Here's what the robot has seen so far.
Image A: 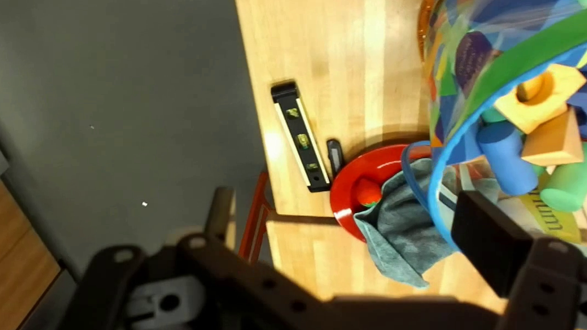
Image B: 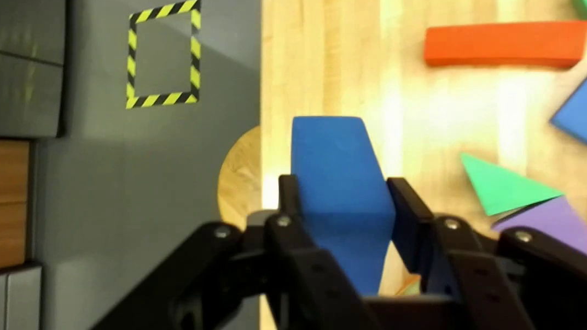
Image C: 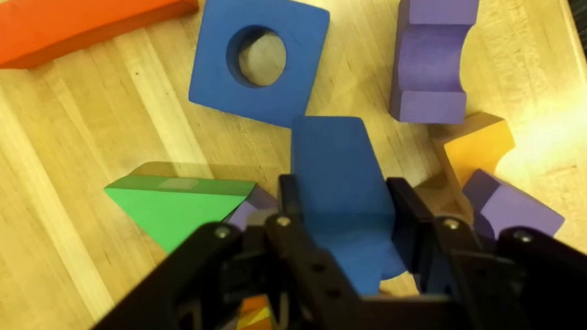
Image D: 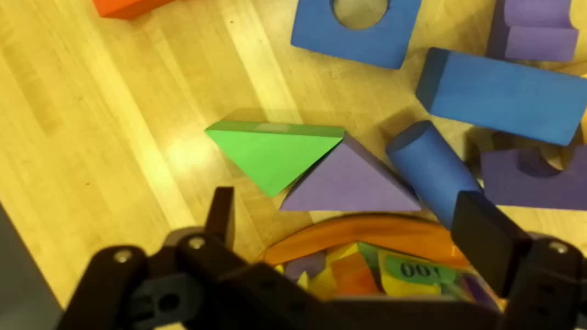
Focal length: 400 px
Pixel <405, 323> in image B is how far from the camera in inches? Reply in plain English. Around 3.5 inches.
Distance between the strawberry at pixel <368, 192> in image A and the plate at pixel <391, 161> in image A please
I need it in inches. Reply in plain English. They're about 2.7 inches apart.
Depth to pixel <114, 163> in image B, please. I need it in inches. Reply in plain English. Maybe 83.0 inches.
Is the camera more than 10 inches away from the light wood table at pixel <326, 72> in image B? yep
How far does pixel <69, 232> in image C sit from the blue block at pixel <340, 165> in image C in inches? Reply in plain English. I'd say 10.3 inches.
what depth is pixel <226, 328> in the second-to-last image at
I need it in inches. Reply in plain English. 11.0 inches or so.
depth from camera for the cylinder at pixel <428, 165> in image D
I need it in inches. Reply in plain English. Roughly 10.4 inches.
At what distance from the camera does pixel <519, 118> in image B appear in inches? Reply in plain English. The camera is 18.2 inches from pixel <519, 118> in image B.
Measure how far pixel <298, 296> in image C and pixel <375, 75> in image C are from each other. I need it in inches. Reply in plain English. That's roughly 8.5 inches.
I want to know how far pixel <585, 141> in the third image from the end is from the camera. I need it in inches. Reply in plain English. It's about 16.5 inches away.
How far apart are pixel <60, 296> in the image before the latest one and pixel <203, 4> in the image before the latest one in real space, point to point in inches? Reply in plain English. It's about 10.9 inches.
